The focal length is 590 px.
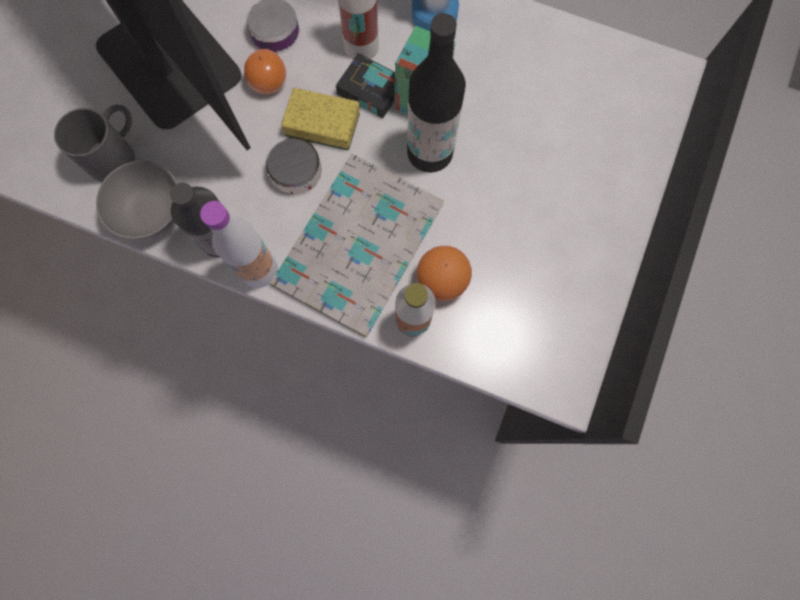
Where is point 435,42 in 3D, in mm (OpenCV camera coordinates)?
(41, -298, 684)

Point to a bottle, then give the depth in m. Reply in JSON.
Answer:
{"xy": [414, 309], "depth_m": 0.765}

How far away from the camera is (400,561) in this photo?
1580mm

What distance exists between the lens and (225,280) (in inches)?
35.90

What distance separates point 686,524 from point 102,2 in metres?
1.81

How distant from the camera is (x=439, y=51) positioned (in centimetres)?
69.6

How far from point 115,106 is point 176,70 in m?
0.14

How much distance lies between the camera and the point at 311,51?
3.307 feet

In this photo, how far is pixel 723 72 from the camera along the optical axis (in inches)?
34.80

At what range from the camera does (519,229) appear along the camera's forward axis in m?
0.93

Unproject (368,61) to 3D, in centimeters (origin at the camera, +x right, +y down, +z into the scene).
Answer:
(-5.2, -39.3, 97.2)

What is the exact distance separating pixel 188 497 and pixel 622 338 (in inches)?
50.23

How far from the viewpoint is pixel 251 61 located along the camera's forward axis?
0.94 meters

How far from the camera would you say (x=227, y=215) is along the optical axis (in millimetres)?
697

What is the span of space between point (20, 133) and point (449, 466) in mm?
1253

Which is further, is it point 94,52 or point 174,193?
point 94,52

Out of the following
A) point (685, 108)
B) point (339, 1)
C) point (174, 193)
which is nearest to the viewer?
point (174, 193)

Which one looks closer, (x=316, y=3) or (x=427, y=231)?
(x=427, y=231)

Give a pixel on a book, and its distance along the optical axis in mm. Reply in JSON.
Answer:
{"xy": [358, 244], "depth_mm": 911}
